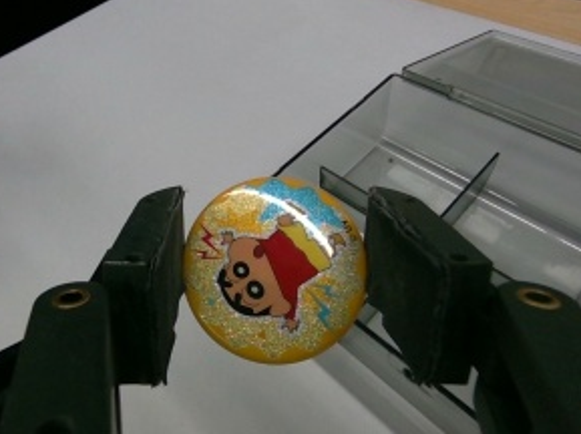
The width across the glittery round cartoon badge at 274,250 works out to 3.7 cm.
